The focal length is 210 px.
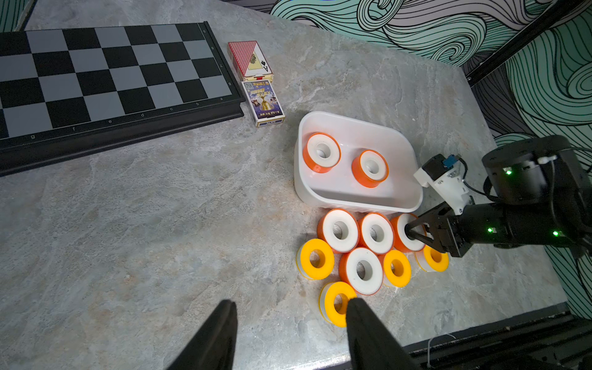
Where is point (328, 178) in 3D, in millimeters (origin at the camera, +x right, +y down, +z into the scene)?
(71, -19, 412)

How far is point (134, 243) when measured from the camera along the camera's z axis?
11.20 inches

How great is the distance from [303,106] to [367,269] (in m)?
0.332

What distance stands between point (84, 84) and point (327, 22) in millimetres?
553

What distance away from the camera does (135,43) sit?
1.118ft

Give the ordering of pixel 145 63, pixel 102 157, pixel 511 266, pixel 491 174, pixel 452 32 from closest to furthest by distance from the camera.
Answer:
pixel 491 174
pixel 102 157
pixel 145 63
pixel 511 266
pixel 452 32

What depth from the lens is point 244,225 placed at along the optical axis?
0.335 metres

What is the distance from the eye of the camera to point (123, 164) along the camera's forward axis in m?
0.313

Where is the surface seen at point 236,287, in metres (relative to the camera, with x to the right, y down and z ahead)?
(-0.082, 0.136, 0.304)

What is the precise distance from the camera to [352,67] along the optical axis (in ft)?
1.819

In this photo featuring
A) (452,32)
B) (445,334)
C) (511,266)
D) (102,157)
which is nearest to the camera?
(102,157)

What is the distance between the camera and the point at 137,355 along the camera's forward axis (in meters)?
0.249

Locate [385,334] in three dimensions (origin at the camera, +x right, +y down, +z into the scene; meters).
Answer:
(0.031, 0.046, 0.069)

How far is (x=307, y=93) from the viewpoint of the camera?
0.471 metres

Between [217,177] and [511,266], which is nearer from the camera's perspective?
[217,177]

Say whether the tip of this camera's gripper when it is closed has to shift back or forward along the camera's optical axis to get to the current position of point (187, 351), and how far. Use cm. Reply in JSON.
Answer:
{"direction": "back", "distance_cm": 3.2}

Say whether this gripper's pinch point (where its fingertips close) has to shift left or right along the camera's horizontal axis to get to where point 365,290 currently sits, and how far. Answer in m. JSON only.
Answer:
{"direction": "right", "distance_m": 0.117}

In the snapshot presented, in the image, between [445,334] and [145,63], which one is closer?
[145,63]

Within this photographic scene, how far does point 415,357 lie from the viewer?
34.5cm

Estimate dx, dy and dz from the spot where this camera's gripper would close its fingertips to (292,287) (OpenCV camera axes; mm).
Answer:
(0, 96, 234)

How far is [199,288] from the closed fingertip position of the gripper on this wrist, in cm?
24.7

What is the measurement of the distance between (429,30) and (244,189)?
71.9cm

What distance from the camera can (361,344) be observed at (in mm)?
76

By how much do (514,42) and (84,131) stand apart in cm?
111.5

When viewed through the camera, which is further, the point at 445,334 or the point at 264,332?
the point at 445,334

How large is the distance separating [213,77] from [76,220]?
28.1cm

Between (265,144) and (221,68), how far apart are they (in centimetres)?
14.7
